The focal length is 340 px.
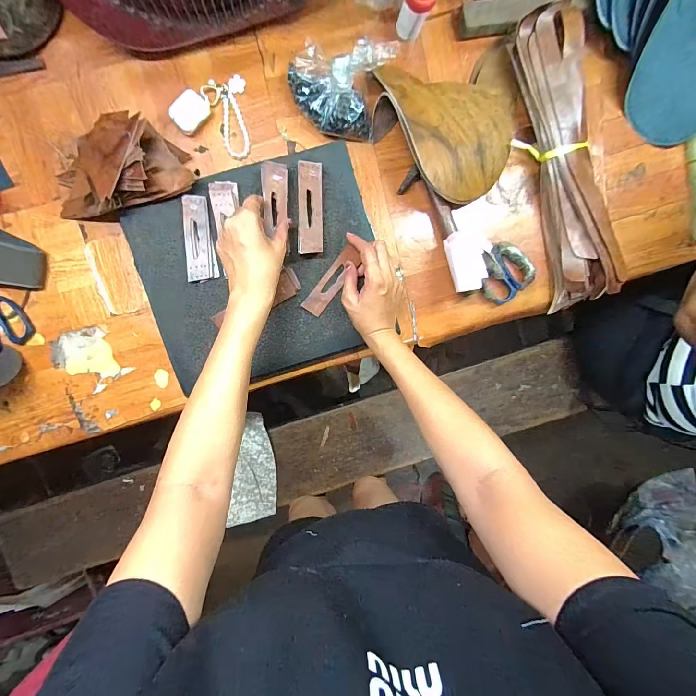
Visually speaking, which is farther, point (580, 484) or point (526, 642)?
point (580, 484)

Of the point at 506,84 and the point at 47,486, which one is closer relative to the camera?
the point at 506,84

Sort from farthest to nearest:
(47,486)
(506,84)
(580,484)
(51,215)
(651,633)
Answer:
(580,484) → (47,486) → (506,84) → (51,215) → (651,633)

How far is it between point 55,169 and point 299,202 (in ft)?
1.154

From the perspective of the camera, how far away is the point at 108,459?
1.019 m

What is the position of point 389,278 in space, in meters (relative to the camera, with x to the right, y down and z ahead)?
(0.053, -0.092, 0.454)

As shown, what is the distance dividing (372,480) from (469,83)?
2.579 ft

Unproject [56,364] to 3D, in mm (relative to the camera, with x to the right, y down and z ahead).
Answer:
(-437, 25, 496)

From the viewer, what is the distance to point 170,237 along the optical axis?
0.472 metres

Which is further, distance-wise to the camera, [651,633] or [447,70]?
[447,70]

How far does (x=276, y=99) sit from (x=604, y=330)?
0.793 metres

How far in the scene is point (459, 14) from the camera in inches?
20.20

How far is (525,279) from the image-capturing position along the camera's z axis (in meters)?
0.541

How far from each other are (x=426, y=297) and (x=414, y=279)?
3.5 centimetres

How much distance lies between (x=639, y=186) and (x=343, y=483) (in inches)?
32.12

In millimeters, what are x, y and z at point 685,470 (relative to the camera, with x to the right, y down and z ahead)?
(1320, 479, 1392)

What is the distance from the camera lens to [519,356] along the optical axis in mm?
849

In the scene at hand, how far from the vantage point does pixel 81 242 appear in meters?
0.483

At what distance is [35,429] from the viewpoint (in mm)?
506

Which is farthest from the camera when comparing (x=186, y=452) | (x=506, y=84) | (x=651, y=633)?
(x=506, y=84)

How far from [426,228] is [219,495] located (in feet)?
1.508

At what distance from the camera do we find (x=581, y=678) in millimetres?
183

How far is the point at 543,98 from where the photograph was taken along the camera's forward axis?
49.7 centimetres
